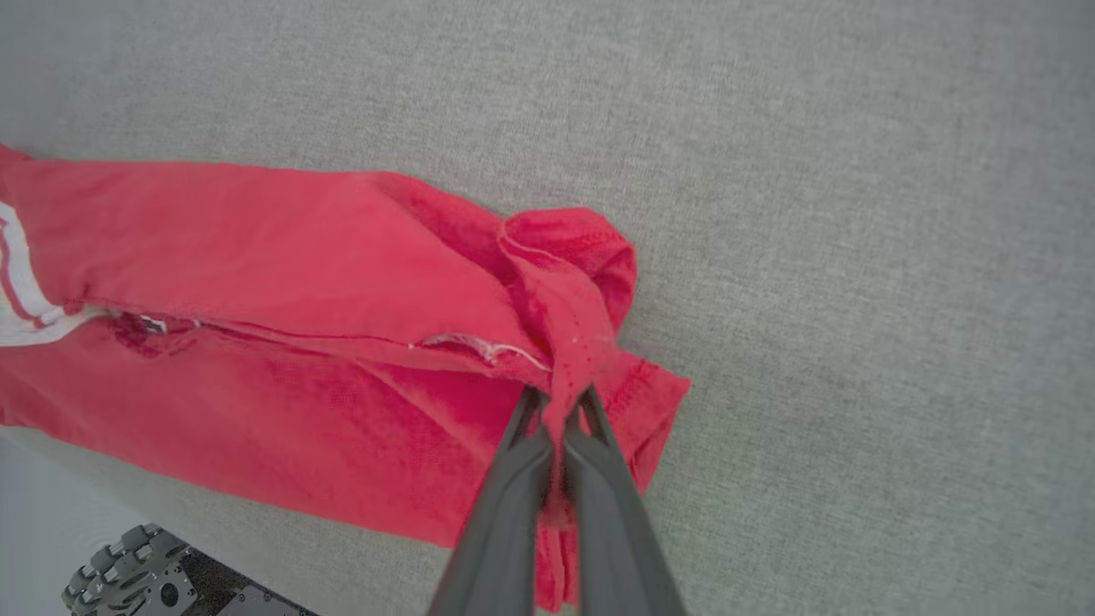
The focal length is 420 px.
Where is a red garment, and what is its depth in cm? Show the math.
Pixel: (263, 407)
Edges: (298, 510), (361, 173)
Size in pixels = √((361 − 298)² + (510 − 173)²) = 343 px
Physical size ≈ 14.3 cm
Depth = focal length × physical size / size in pixels = 420 × 14.3 / 343 = 17.5 cm
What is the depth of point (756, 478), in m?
0.154
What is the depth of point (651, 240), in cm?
16.5
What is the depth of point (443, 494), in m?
0.162
